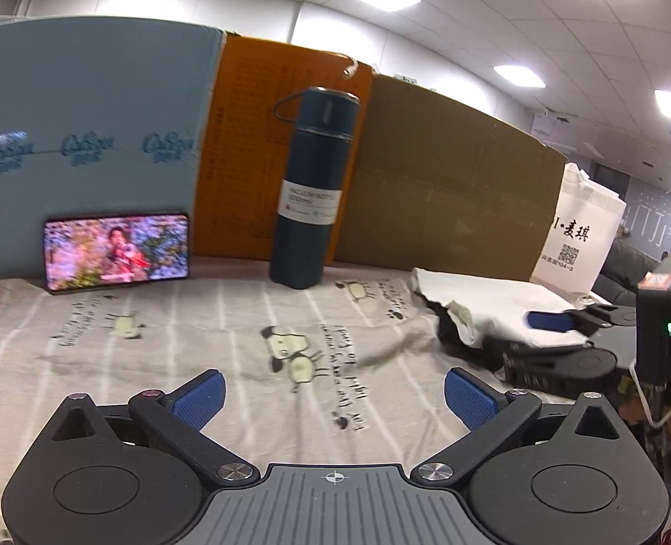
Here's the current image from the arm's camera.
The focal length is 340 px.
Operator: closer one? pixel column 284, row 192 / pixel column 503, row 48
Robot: Pixel column 284, row 192.
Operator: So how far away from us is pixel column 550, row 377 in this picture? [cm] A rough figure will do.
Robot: Around 19 cm.
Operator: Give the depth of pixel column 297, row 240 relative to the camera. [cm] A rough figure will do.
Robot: Around 37 cm.
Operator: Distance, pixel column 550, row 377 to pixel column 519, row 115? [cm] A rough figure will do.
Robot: Around 592 cm.
